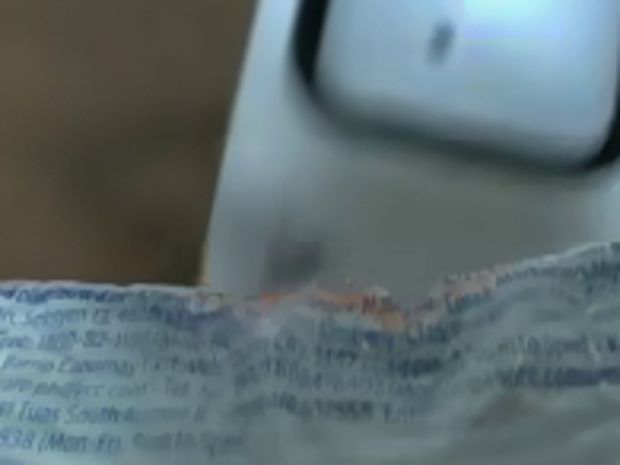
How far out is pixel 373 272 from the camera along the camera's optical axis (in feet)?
0.635

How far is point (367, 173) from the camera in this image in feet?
0.627

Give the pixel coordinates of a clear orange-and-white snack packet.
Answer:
[364,453]

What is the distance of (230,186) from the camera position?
0.194 metres

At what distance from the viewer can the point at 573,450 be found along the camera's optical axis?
0.068m

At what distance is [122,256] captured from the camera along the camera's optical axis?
9.69 inches

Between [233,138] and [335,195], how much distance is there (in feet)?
0.072

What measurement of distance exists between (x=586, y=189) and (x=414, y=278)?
3.7 centimetres

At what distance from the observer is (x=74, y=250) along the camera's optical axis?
0.245 meters

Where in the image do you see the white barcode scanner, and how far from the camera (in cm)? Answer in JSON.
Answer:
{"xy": [478, 7], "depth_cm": 20.1}

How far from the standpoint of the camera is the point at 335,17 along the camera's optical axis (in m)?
0.198

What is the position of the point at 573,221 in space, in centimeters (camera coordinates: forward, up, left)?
(19.4, 0.2, -5.0)

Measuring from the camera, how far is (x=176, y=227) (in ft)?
0.827

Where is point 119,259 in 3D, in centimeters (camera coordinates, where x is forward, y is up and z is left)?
(24.6, -0.6, 4.4)
